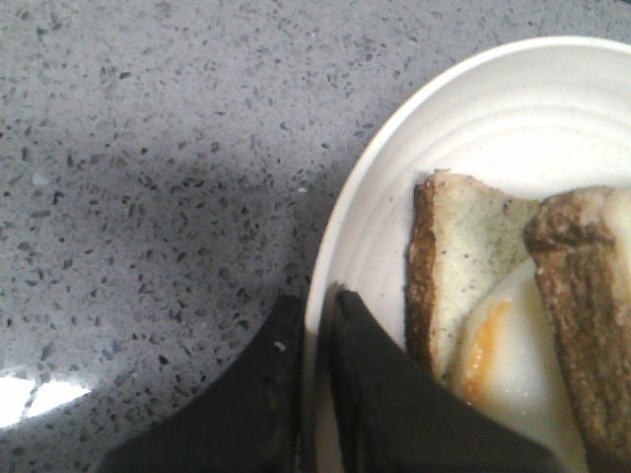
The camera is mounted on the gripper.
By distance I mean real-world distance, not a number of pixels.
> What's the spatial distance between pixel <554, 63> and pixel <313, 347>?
112 millimeters
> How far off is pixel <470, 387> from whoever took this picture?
118 millimeters
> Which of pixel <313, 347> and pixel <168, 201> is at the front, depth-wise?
Pixel <313, 347>
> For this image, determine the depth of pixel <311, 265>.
137 millimeters
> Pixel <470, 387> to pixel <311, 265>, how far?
51 millimeters
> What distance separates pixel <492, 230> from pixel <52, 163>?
116 millimeters
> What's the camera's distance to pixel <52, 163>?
123 millimeters
